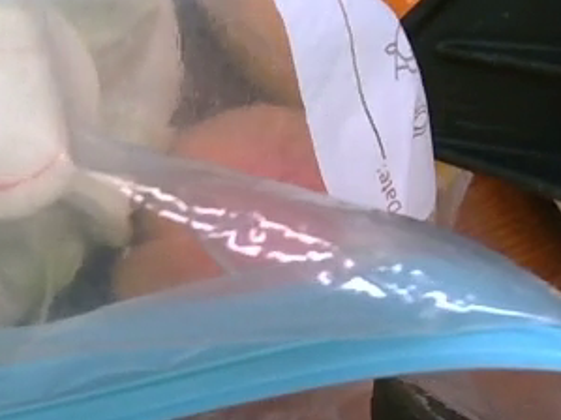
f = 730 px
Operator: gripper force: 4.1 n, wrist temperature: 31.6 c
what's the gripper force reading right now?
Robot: 4.1 n
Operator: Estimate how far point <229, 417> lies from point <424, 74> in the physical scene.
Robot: 4 inches or so.
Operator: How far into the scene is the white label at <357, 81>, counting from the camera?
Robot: Roughly 6 inches from the viewpoint.
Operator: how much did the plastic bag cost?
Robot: can't tell from the photo
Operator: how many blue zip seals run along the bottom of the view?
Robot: just one
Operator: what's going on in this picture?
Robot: it's a close-up of a clear plastic zip bag with some pale, pinkish and greenish things showing through it, next to something black on a brown surface.
